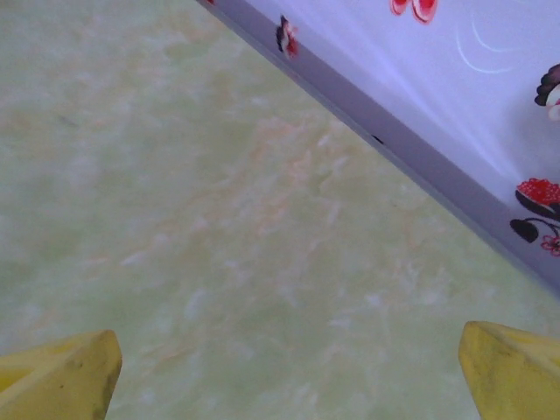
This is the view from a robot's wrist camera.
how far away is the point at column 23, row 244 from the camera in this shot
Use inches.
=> 9.0 in.
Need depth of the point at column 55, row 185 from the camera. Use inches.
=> Roughly 9.9 in from the viewpoint.
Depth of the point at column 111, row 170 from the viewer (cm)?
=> Depth: 26.2 cm.
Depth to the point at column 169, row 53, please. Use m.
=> That's 0.329 m.
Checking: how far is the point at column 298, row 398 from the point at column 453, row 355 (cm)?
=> About 10.5 cm apart.
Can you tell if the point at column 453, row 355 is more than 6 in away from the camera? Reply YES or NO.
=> YES.
